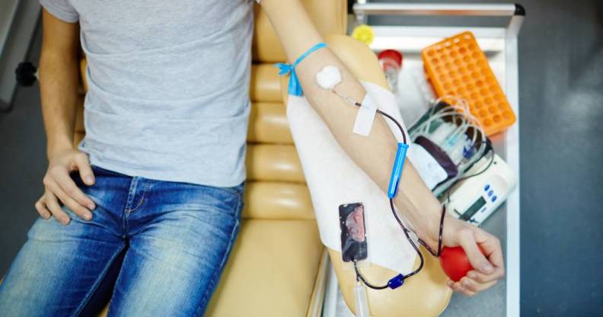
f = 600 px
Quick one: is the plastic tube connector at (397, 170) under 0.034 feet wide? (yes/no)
No.
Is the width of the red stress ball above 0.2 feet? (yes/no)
Yes.
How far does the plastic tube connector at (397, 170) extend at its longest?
0.4 feet.
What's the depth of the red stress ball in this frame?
4.2 feet.
